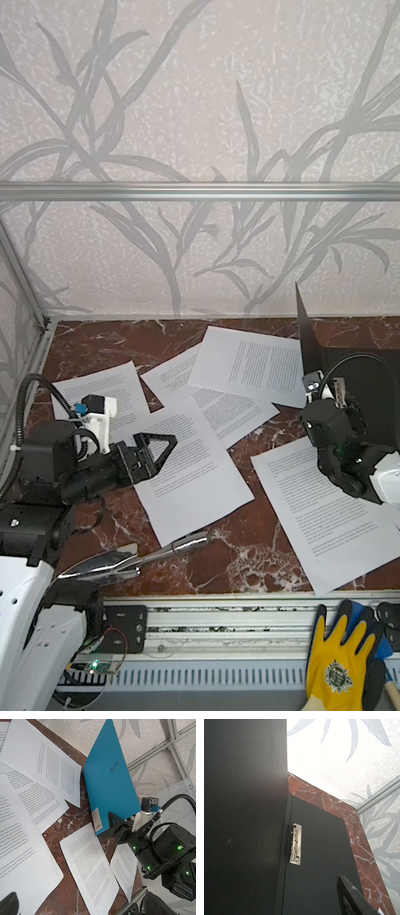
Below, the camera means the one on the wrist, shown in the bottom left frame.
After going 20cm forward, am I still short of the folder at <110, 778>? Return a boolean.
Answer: True
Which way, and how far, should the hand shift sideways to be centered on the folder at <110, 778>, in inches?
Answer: 4.1in right
